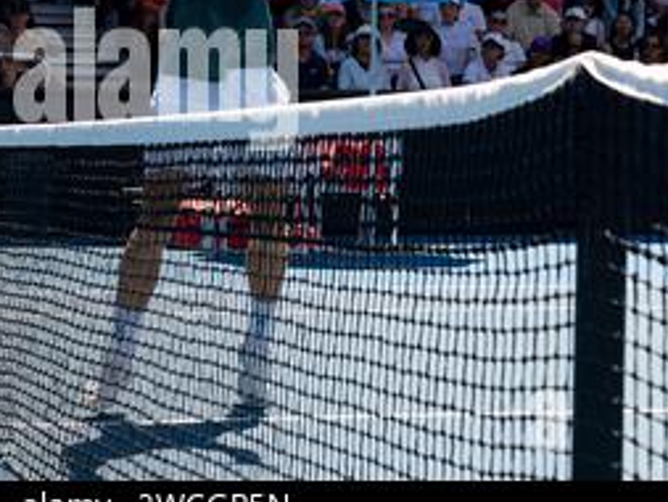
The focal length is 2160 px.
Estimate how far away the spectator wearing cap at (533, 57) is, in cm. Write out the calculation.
Endpoints: (518, 69), (553, 57)
Physical span ≈ 29.1 cm
Span in the image = √((553 − 518)² + (69 − 57)²) = 37 px
Depth = focal length × physical span / span in the image = 2160 × 29.1 / 37 = 1698.8 cm
